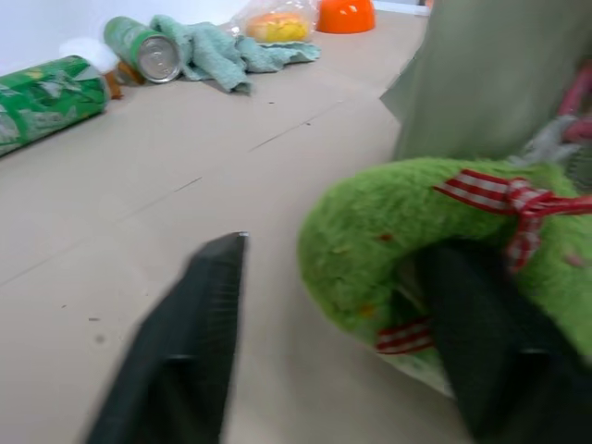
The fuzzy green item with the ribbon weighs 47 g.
Report the depth value at the point near (388,278). (in cm) Roughly is fine.
9 centimetres from the camera.
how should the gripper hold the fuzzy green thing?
Gently, it's soft
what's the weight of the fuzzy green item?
47 g
Is it more than 15 centimetres from the camera to the spot at (264,149)? Return a boolean.
true
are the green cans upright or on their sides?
They're lying on their sides.
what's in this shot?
A gripper's dark fingers are at a fuzzy green item tied with a red and white ribbon on a light surface, with green cans, a teal cloth, a clear plastic bag with something yellow in it and an orange object in the background.
Could you work out the distance between the point near (388,278) and the spot at (339,230) (cm)? Roughly is fine.
Roughly 2 centimetres.
